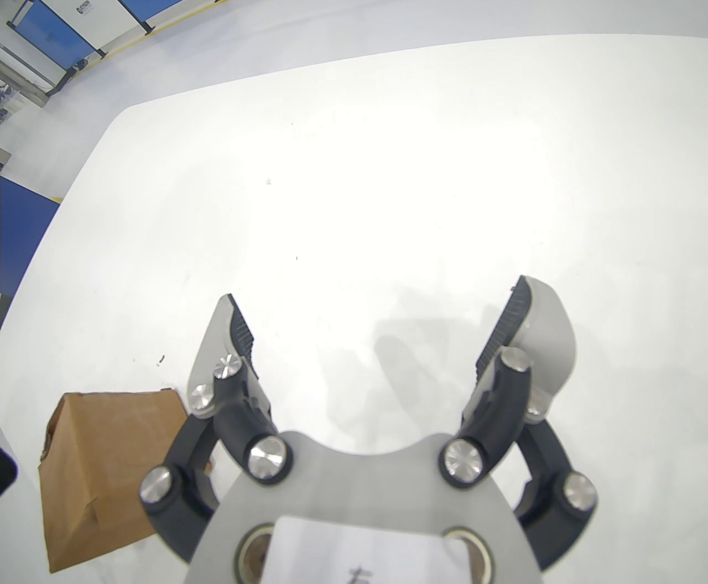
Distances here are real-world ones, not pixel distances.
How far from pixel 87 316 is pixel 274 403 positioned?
31.3 cm

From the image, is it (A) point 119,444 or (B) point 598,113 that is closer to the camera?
(A) point 119,444

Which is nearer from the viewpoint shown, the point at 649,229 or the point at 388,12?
the point at 649,229

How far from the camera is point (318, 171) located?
265mm

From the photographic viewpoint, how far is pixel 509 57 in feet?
0.772

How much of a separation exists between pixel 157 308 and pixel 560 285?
1.179 feet

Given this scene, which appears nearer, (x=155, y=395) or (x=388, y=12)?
(x=155, y=395)

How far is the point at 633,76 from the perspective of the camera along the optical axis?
0.192 metres

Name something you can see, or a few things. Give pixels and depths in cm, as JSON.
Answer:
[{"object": "carton", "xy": [107, 459], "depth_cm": 14.0}]

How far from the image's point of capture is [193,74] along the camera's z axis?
2.064m

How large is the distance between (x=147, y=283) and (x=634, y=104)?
481 millimetres

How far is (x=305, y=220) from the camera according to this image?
249 mm

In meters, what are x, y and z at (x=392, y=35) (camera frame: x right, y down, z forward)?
(0.157, -1.310, 1.389)

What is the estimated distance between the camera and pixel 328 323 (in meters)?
0.205

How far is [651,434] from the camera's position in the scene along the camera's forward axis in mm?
127

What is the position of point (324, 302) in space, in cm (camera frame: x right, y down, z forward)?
(-3.0, 1.8, 21.3)

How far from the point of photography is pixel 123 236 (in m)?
0.346

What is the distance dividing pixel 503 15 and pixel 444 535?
183.9cm
